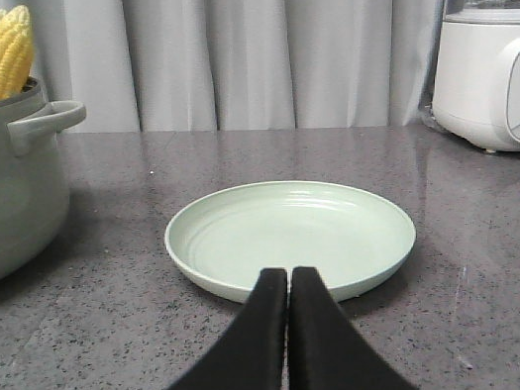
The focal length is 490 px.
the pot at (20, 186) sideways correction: left by 19 centimetres
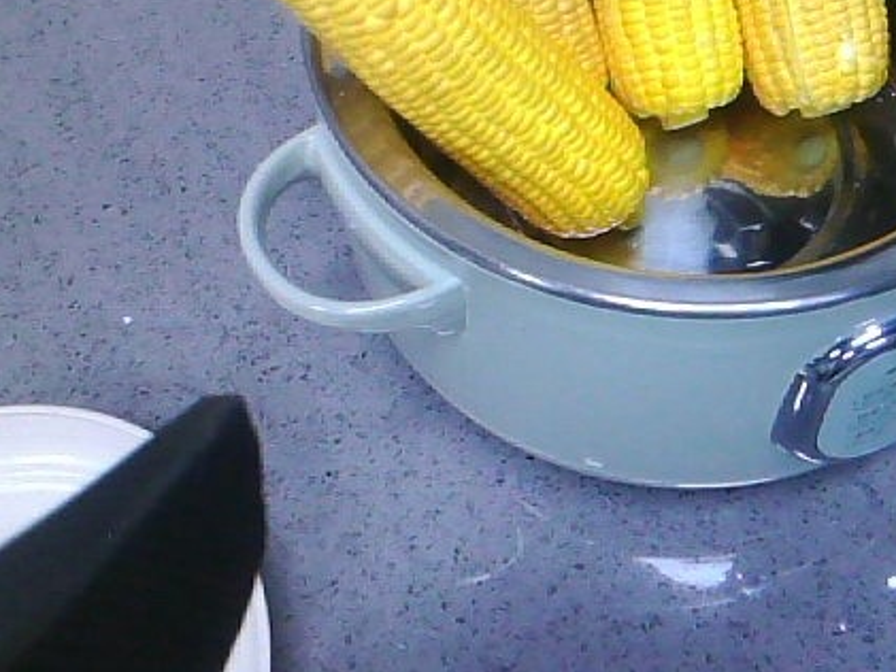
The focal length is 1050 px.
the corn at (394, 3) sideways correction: left by 5 centimetres
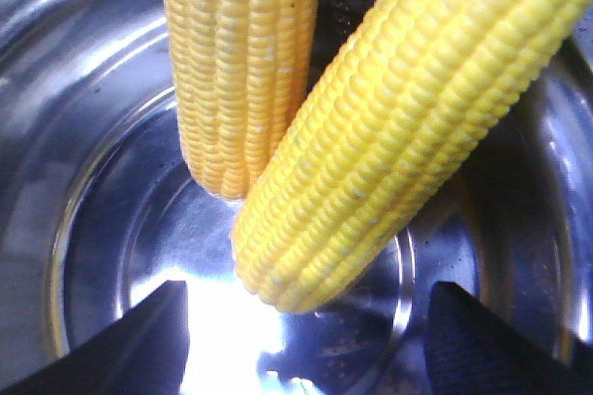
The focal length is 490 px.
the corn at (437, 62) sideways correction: right by 3 centimetres
